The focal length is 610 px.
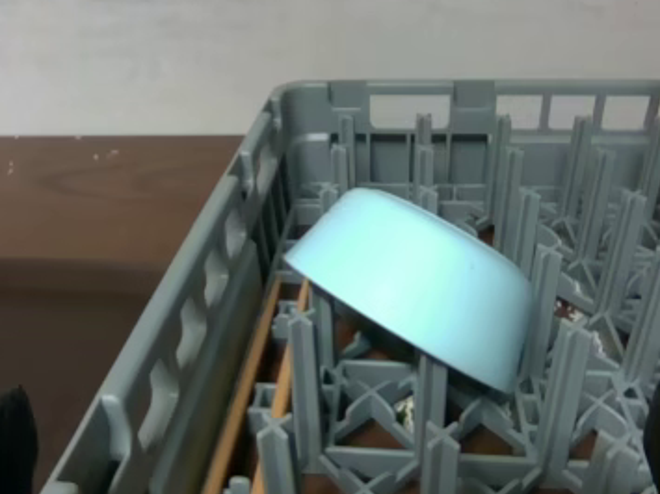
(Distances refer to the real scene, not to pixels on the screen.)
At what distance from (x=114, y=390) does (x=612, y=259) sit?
267 millimetres

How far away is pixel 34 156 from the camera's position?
0.603 m

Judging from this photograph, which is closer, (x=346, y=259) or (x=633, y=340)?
(x=346, y=259)

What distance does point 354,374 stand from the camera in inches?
12.58

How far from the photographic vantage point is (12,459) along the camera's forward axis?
0.087 m

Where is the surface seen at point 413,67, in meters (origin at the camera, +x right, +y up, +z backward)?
(0.081, 0.173, -0.573)

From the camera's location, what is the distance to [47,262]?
425mm

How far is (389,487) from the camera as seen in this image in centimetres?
26.1

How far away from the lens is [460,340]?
0.227 metres

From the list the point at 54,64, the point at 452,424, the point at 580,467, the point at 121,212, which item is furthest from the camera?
the point at 54,64

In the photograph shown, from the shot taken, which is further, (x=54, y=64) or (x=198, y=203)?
(x=54, y=64)

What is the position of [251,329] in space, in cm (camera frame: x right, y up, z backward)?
(-4.3, -4.6, -34.2)

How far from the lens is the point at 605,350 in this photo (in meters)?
0.336

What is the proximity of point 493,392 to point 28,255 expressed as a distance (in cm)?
34.9

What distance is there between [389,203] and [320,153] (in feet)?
0.771

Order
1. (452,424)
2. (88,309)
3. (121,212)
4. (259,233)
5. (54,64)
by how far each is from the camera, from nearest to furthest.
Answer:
1. (452,424)
2. (259,233)
3. (88,309)
4. (121,212)
5. (54,64)

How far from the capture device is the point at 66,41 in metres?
0.593

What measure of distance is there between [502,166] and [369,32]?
21.6cm

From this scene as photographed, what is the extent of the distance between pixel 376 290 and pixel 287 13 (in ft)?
1.344

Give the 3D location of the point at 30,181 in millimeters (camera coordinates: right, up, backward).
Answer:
(-277, 62, -559)

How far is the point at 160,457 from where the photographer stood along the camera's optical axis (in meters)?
0.225

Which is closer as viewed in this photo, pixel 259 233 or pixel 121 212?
pixel 259 233

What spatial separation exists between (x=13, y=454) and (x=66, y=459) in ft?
0.325
